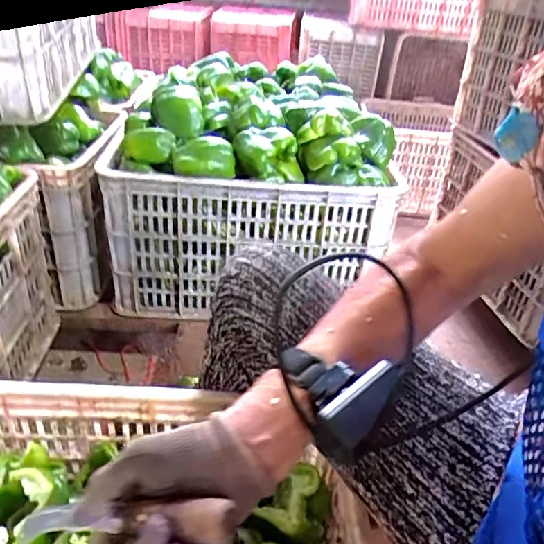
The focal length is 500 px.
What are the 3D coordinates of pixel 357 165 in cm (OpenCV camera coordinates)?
(14.3, -17.8, 84.3)

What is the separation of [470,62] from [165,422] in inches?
39.43

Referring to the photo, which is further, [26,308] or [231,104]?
[231,104]

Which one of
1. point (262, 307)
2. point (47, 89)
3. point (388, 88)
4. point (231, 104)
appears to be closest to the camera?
point (262, 307)

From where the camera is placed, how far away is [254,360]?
0.474 meters

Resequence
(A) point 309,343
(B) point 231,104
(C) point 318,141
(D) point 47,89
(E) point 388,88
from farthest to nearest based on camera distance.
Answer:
(E) point 388,88, (B) point 231,104, (C) point 318,141, (D) point 47,89, (A) point 309,343

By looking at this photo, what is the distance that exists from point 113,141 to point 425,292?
71.3cm

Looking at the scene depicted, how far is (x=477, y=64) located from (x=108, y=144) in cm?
79.4

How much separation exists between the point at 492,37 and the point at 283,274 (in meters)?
0.871

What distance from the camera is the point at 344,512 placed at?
0.488m

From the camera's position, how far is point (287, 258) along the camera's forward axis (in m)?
0.479

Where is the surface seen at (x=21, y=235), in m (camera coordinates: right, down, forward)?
(-0.358, -0.051, 0.715)

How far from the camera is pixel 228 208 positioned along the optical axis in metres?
0.831

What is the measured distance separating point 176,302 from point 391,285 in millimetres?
628

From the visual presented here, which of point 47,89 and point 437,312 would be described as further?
point 47,89

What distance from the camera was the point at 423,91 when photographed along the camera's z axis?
2.027 m

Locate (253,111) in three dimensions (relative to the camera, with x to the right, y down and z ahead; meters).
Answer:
(-0.031, -0.277, 0.869)

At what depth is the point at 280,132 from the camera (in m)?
0.822

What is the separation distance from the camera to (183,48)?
190.4 cm

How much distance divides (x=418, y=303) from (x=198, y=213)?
51.4 centimetres

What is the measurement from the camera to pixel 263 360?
462 mm

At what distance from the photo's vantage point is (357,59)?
183.9cm

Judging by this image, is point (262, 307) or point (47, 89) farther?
point (47, 89)
